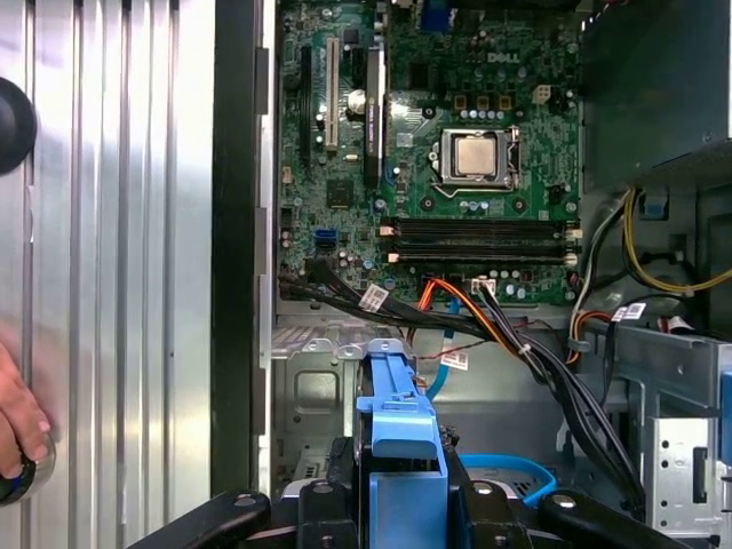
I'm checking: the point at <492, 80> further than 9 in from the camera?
yes
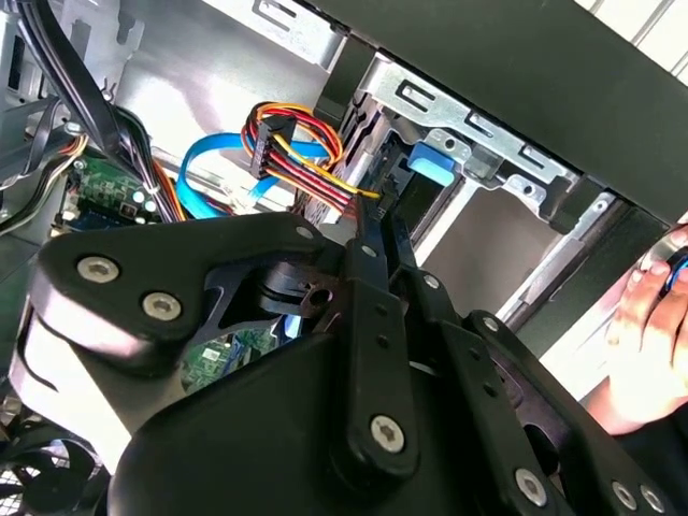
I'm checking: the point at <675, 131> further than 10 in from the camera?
no
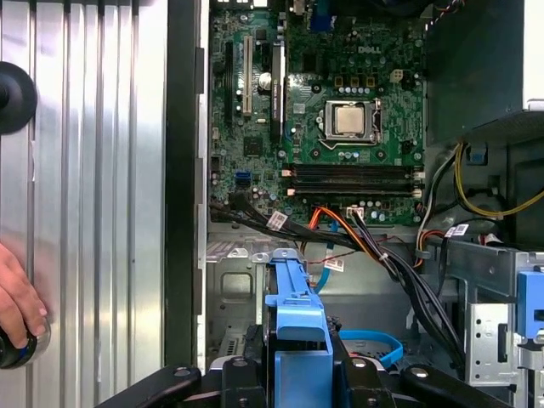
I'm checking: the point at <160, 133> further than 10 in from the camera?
yes
